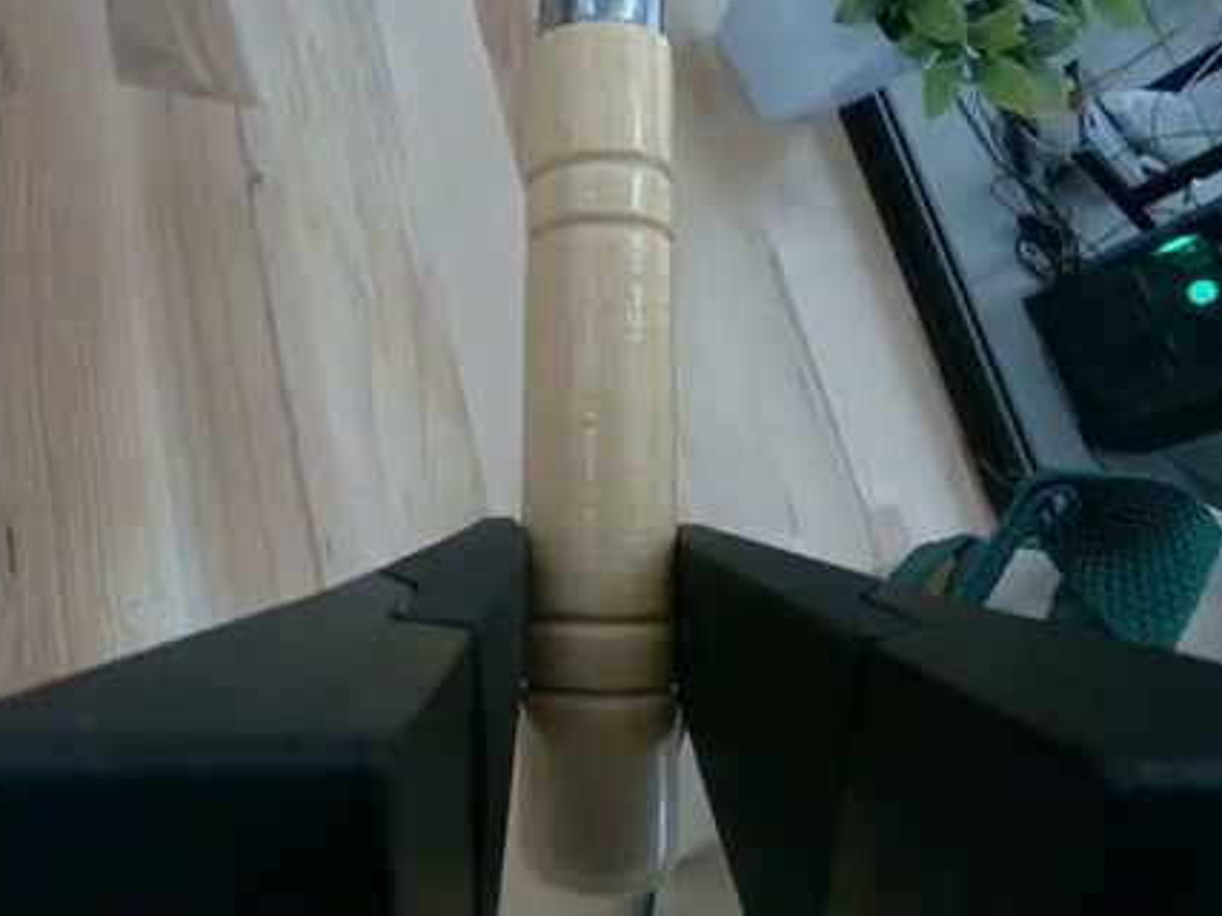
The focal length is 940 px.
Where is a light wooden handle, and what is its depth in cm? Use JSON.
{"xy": [602, 734], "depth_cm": 9.1}
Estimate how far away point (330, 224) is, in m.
0.268
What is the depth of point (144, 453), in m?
0.214
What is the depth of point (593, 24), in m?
0.106
